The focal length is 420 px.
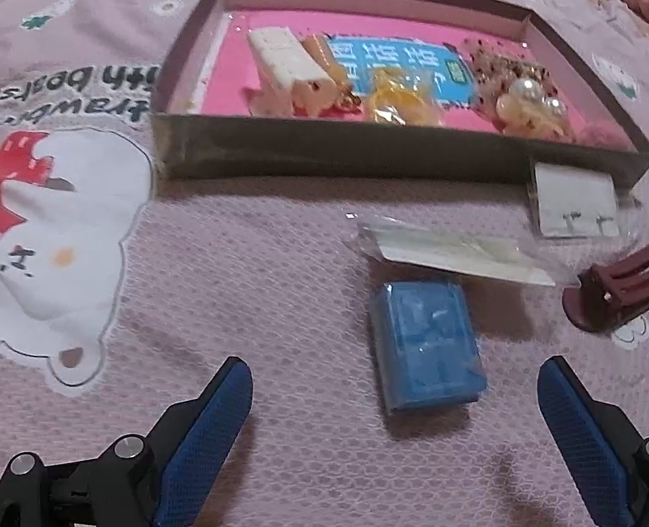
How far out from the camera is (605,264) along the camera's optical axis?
18.4cm

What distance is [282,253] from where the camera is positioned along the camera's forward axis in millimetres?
171

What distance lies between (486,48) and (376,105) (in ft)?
0.410

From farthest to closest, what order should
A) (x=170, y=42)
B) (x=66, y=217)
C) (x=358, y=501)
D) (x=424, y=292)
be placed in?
(x=170, y=42) > (x=66, y=217) > (x=424, y=292) > (x=358, y=501)

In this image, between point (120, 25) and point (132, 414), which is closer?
point (132, 414)

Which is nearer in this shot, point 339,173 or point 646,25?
point 339,173

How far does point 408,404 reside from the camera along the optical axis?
11.9cm

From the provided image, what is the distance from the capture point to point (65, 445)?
0.114m

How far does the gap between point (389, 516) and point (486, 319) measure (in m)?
0.088

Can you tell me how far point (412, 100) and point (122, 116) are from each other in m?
0.175

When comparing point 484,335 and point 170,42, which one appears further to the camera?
point 170,42

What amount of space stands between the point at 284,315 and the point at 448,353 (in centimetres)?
6.1

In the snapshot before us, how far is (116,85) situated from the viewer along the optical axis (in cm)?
23.4

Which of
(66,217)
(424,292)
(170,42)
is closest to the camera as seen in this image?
(424,292)

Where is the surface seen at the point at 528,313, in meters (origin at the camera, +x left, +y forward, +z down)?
(-0.087, 0.163, 0.022)

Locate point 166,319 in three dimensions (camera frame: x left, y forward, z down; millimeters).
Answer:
(60, 147, 21)

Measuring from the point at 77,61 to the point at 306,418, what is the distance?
0.962ft

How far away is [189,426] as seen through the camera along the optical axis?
8.3cm

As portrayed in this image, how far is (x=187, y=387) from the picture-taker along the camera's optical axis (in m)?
0.134

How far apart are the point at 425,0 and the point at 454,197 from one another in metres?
0.243

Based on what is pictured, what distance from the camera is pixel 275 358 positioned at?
14.3 centimetres

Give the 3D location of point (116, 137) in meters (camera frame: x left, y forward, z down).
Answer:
(0.122, 0.209, -0.070)

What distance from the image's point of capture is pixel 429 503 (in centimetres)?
11.5
